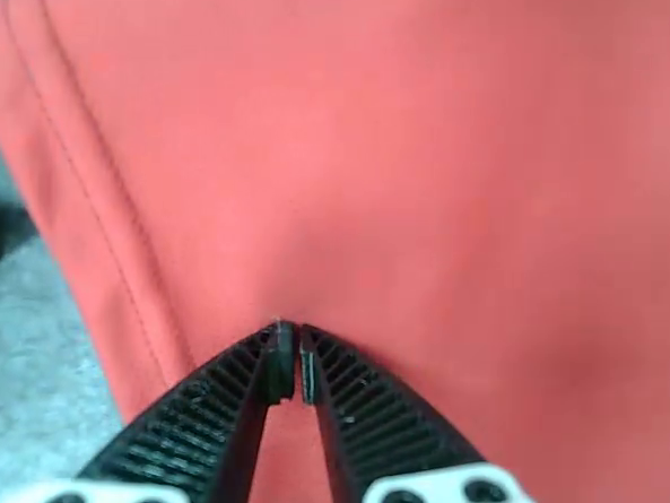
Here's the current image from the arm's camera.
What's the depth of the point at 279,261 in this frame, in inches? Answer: The distance between the lens and the point at 279,261 is 4.7 in.
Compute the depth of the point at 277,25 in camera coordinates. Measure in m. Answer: From where the picture was taken, the point at 277,25 is about 0.110 m away.
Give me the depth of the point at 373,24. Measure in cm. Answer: The point at 373,24 appears at a camera distance of 10.9 cm.
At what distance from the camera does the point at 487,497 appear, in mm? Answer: The depth of the point at 487,497 is 76 mm.
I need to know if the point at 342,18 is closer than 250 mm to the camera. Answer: yes
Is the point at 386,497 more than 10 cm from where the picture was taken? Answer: no
